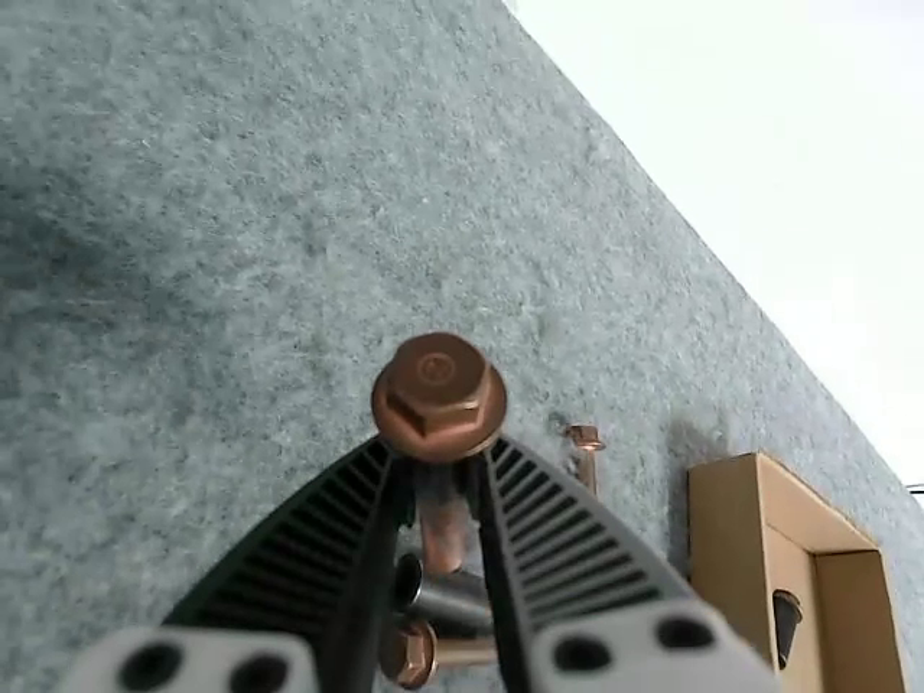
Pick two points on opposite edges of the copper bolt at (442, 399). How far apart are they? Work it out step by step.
Real size ≈ 2.1 cm
Edges: (405, 452), (477, 350)
Size in pixels = √((477 - 405)² + (452 - 350)²) = 125 px
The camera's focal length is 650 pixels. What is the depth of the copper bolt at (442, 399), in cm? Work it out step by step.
Depth = focal length × real size / size in pixels = 650 × 2.1 / 125 = 10.9 cm
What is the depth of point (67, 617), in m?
0.14
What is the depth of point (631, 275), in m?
0.38
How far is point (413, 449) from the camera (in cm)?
10.7
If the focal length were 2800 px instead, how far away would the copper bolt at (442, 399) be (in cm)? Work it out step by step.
Depth = focal length × real size / size in pixels = 2800 × 2.1 / 125 = 47.0 cm
